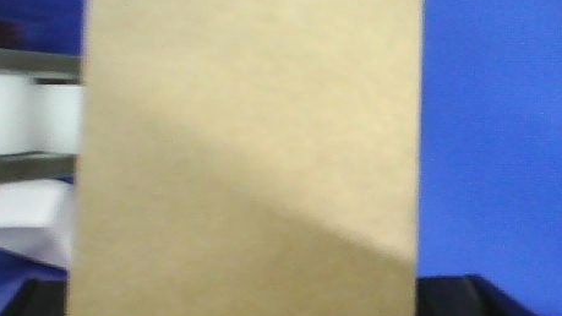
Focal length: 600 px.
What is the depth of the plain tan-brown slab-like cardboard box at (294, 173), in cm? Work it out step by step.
Physical size ≈ 5.0 cm
Edge pixels: (80, 169), (416, 176)
Size in the image = √((416 - 80)² + (176 - 169)²) = 336 px
Depth = focal length × physical size / size in the image = 600 × 5.0 / 336 = 8.9 cm
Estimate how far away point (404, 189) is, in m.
0.090
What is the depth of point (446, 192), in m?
0.226
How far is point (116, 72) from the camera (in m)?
0.092
